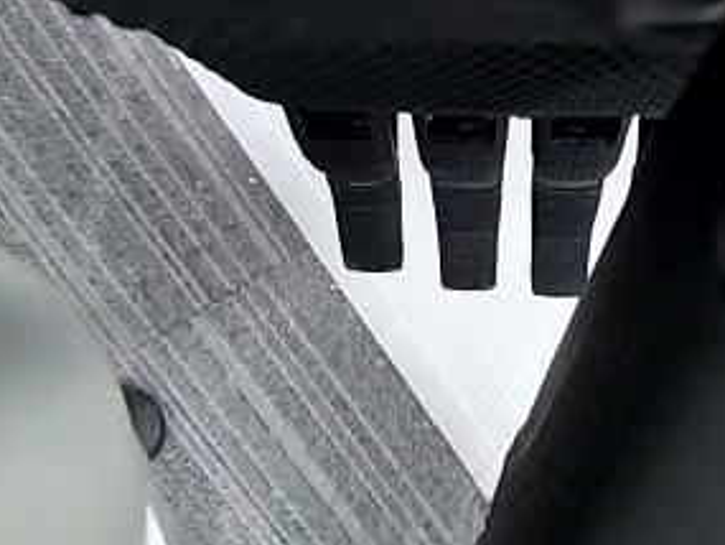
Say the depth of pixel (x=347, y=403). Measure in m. Around 0.596 metres.
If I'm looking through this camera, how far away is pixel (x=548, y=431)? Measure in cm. Around 5.0 centimetres.
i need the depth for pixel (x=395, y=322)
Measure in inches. Around 22.0 inches.
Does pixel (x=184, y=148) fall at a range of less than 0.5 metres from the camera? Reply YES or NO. NO.
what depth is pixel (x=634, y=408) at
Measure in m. Around 0.043 metres.
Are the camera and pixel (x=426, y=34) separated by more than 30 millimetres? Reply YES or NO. YES.
